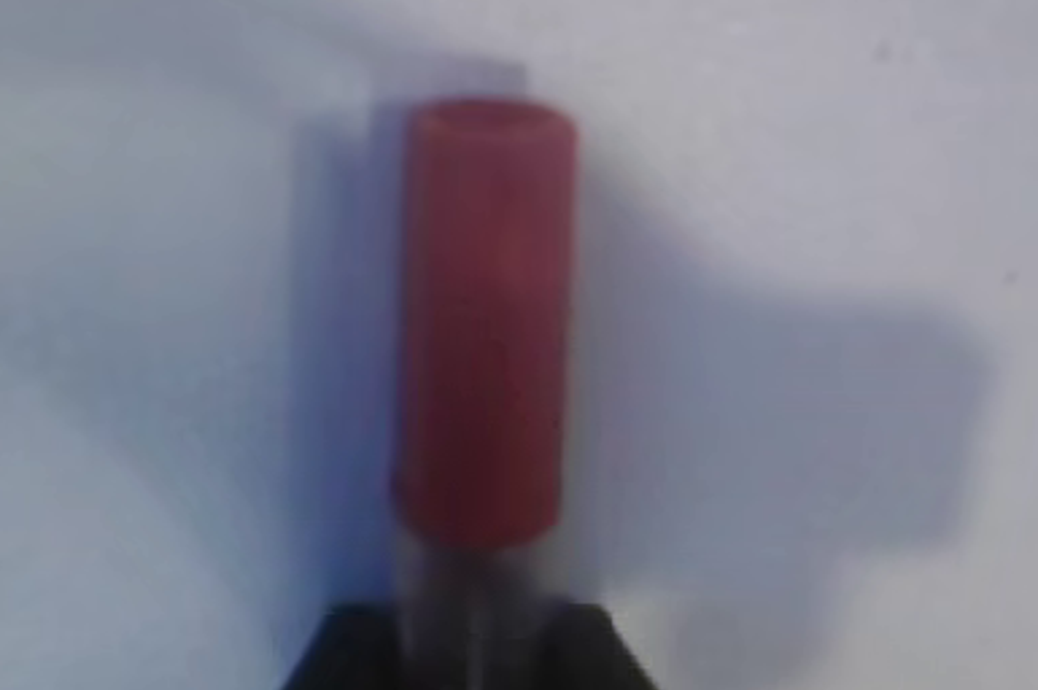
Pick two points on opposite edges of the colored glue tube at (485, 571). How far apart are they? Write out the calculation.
Actual span ≈ 1.2 cm
Edge pixels: (397, 568), (540, 574)
Apparent span = √((540 - 397)² + (574 - 568)²) = 143 px
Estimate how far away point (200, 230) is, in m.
0.099
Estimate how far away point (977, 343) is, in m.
0.109
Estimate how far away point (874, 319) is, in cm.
10.7
